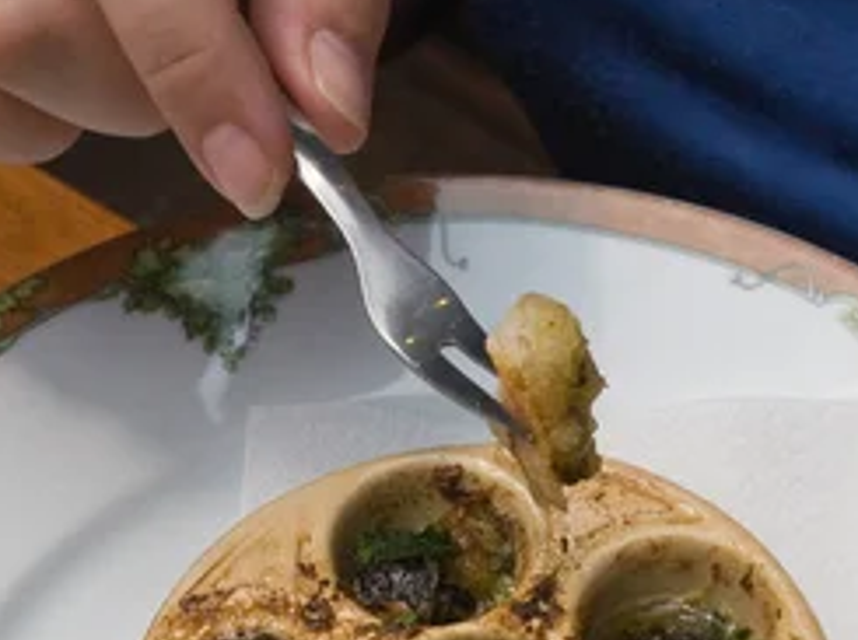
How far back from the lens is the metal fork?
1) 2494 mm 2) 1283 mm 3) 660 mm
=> 3
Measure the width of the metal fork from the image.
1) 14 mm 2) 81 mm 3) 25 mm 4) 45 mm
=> 1
